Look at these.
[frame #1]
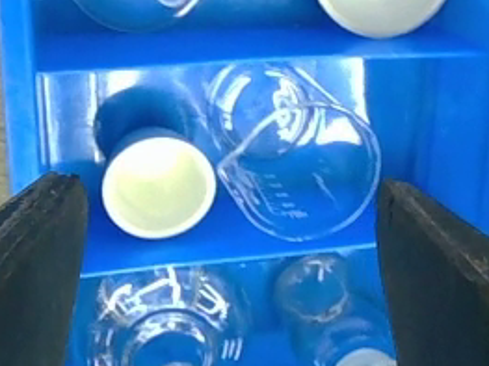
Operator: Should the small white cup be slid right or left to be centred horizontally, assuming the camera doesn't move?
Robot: right
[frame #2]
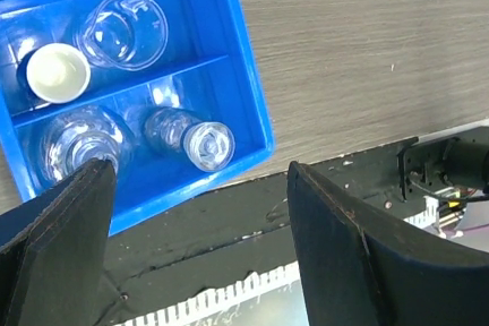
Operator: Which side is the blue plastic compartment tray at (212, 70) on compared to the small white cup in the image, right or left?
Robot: right
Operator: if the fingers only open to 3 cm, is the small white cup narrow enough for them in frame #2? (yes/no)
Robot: no
